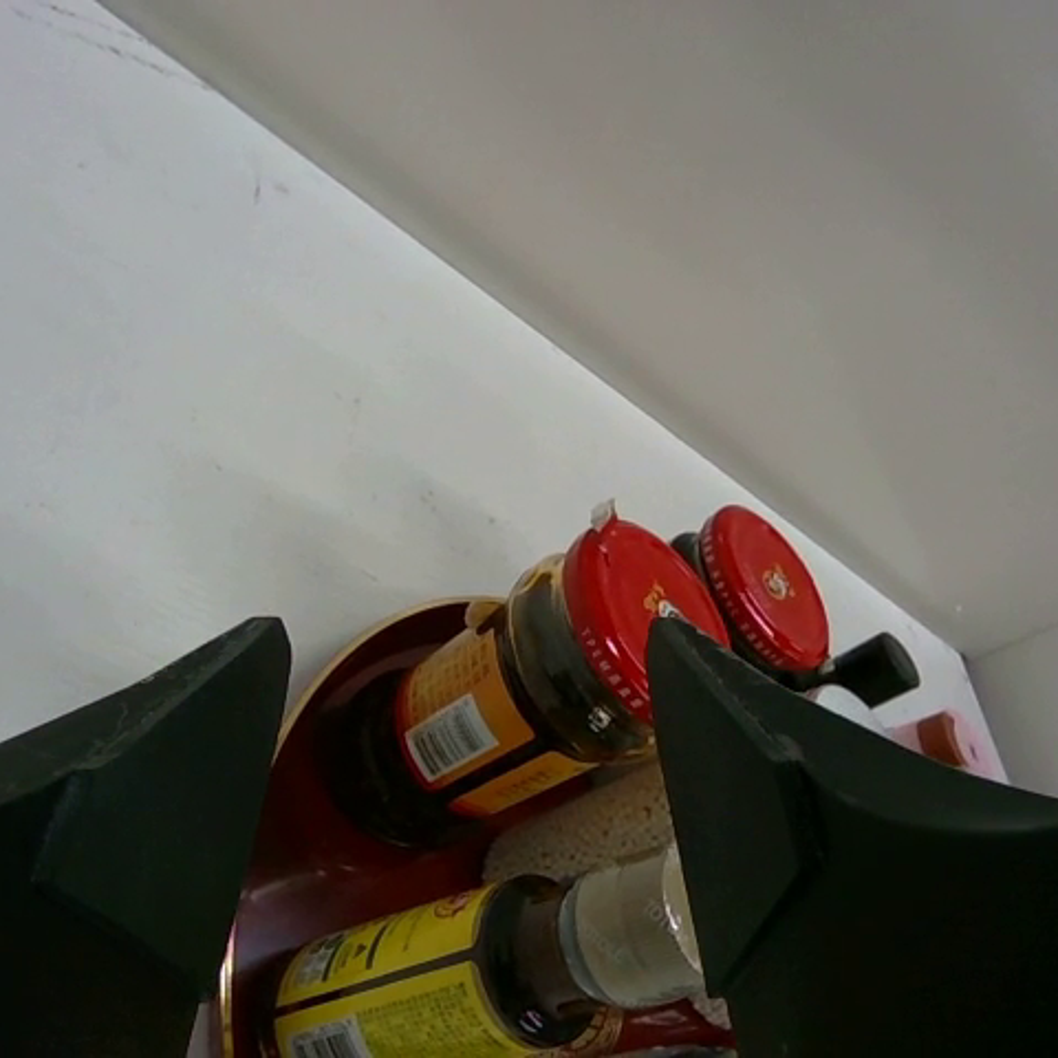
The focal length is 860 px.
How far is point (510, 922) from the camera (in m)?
0.19
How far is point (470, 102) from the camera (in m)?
0.52
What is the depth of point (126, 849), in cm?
8.6
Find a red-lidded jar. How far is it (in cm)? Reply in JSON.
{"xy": [534, 695], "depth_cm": 24.2}
